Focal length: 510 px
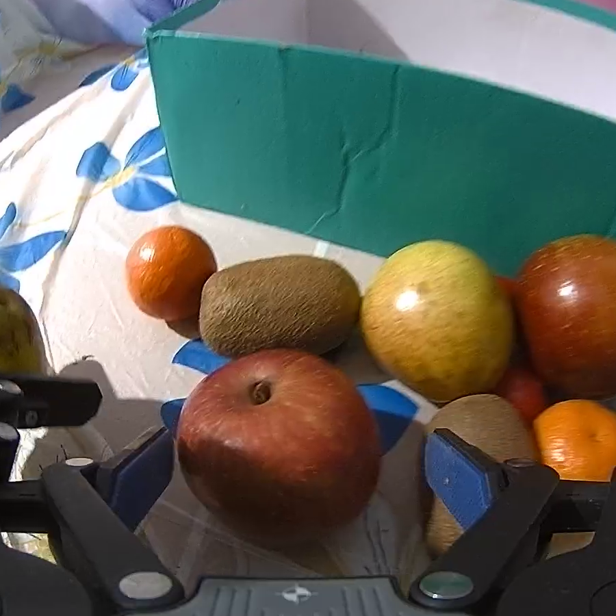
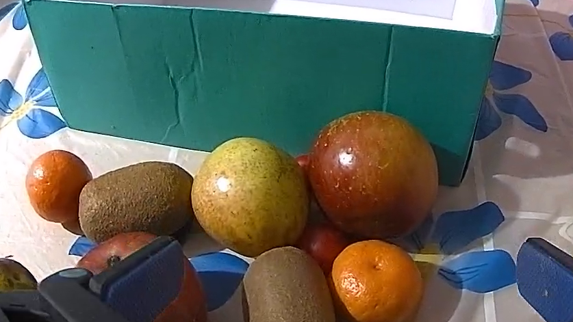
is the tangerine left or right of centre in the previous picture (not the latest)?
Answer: Left
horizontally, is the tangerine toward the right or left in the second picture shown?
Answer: Right
